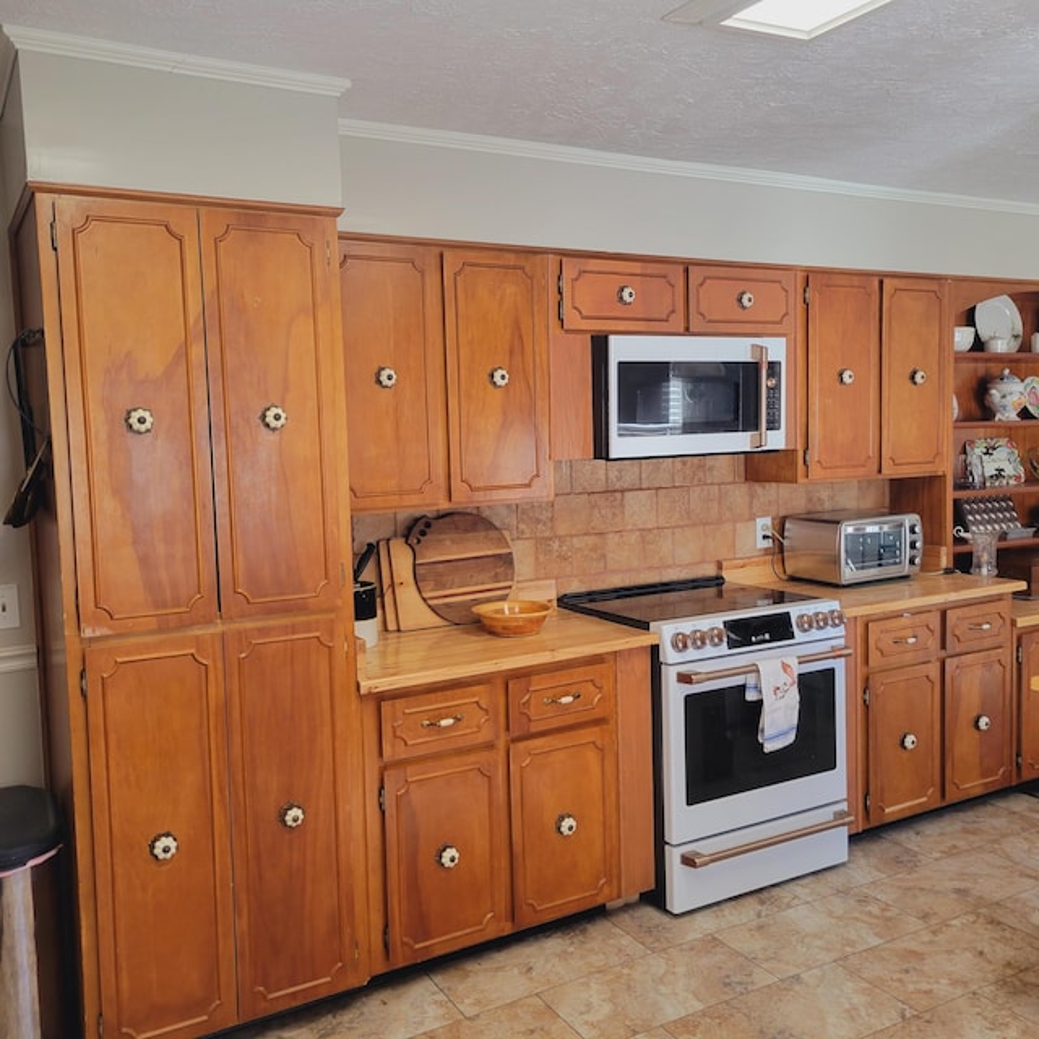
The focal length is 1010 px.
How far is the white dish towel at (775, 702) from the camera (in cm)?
328.7
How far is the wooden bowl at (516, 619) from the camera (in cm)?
318.0
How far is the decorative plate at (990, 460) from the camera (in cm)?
454.3
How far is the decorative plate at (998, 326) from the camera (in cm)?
457.8
